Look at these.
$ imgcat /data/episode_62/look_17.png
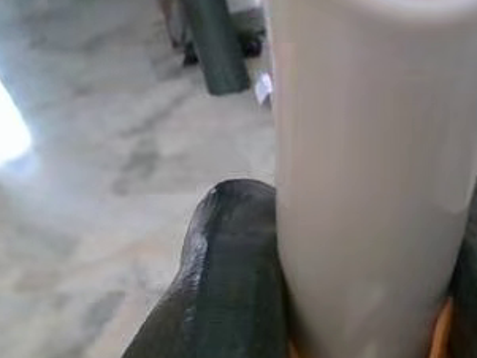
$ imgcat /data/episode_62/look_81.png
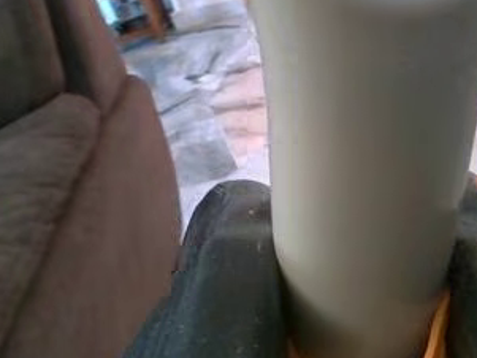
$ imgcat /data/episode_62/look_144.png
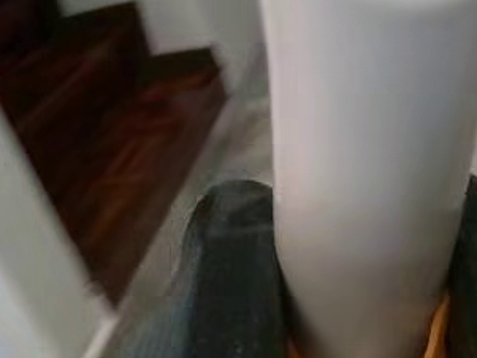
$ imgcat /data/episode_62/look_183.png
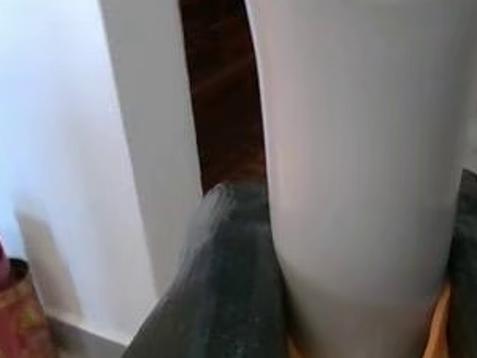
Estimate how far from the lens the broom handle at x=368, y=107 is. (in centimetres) 5.8 cm
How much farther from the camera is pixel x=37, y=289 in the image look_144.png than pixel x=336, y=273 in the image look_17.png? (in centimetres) 93.9 cm
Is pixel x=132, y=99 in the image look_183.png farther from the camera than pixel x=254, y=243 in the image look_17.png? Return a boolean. true
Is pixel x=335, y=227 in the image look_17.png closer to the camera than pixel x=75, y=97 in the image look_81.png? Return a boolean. true
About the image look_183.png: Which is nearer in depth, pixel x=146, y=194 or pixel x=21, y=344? pixel x=146, y=194
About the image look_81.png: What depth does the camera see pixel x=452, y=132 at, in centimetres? 6.2 cm
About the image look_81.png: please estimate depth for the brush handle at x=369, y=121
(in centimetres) 5.8 cm
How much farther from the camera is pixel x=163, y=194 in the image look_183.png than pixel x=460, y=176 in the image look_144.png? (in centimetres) 88.9 cm
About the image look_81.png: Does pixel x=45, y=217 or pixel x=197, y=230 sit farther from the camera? pixel x=45, y=217
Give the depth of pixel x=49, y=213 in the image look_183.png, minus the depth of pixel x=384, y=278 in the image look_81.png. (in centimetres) 97.3 cm
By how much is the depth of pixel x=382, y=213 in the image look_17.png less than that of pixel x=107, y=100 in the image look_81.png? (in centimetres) 102.0 cm
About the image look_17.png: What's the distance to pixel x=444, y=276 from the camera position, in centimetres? 6.8 cm
